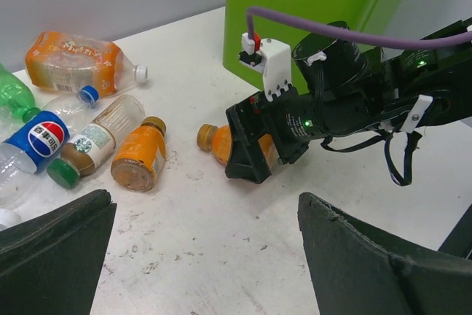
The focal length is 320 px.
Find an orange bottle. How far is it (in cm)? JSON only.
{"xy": [138, 162], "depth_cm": 41.2}
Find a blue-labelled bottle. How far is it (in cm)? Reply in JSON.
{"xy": [4, 219], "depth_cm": 36.2}
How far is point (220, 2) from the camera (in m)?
0.826
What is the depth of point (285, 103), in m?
0.373
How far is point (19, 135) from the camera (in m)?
0.423
